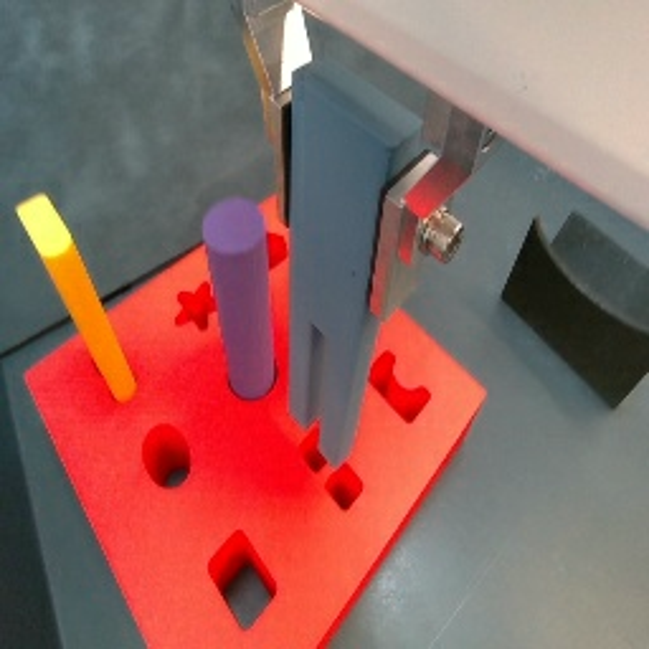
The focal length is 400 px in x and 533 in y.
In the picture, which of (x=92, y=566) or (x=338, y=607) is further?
(x=92, y=566)

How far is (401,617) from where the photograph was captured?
9.96 inches

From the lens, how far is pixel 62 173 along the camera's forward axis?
1.148 feet

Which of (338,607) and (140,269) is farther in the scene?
(140,269)

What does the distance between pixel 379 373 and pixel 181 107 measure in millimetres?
277

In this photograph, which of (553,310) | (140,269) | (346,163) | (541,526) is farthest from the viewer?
(140,269)

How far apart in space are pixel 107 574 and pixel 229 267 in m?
0.184

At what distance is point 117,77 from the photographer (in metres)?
0.364

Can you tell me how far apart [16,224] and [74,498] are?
187 millimetres

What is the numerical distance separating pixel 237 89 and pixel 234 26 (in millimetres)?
48

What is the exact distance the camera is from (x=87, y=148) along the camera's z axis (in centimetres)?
35.7

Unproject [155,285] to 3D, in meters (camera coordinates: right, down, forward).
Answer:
(-0.128, -0.025, 0.316)

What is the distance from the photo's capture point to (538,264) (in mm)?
346

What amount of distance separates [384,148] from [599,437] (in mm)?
321

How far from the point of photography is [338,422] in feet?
0.616

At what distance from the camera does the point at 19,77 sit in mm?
332

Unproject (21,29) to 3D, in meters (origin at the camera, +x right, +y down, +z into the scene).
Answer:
(-0.247, -0.188, 0.331)

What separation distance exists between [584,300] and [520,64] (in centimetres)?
31.6

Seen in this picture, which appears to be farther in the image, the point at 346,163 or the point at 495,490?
the point at 495,490

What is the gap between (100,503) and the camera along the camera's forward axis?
232 millimetres

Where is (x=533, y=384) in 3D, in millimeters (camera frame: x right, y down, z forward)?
(189, 37, 344)

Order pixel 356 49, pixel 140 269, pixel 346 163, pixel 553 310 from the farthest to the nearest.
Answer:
pixel 356 49, pixel 140 269, pixel 553 310, pixel 346 163

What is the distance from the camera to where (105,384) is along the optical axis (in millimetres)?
271
